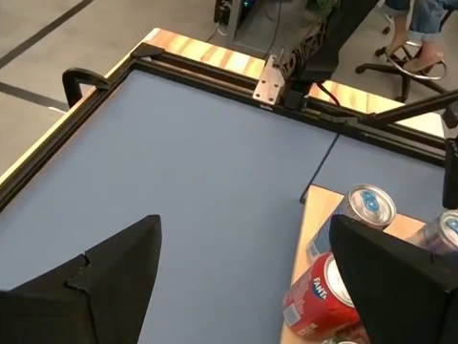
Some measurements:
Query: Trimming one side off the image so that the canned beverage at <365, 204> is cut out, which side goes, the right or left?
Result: right
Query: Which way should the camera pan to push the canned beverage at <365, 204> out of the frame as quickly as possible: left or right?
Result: left
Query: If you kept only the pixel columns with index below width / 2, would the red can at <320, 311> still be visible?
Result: no
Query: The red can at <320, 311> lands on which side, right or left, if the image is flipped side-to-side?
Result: left
